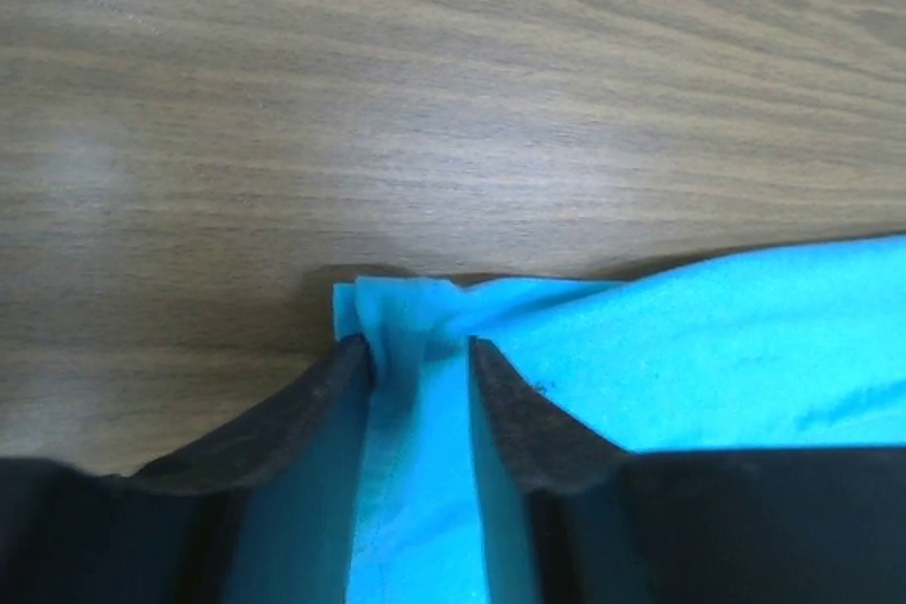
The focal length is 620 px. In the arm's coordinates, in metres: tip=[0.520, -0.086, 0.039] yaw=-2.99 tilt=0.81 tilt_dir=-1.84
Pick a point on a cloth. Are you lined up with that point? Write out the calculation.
Cloth: at (802, 343)
Going straight down, the gripper lands at: (403, 338)
Error right in the picture ≈ 0.157 m
Error up in the picture ≈ -0.021 m
Picture right, in the arm's axes = (cos(yaw), sin(yaw)) = (cos(-2.99), sin(-2.99)) = (-0.989, -0.151)
Picture up, in the arm's axes = (-sin(yaw), cos(yaw)) = (0.151, -0.989)
Move = error right × picture right + error up × picture up = 0.157 × (-0.989, -0.151) + (-0.021) × (0.151, -0.989) = (-0.158, -0.003) m
Target = tip + move = (0.520, -0.086) + (-0.158, -0.003) = (0.362, -0.089) m
Length of the move = √((-0.158)² + (-0.003)²) = 0.158 m
Lined up (within 0.02 m)? 0.158 ≥ 0.02, so no
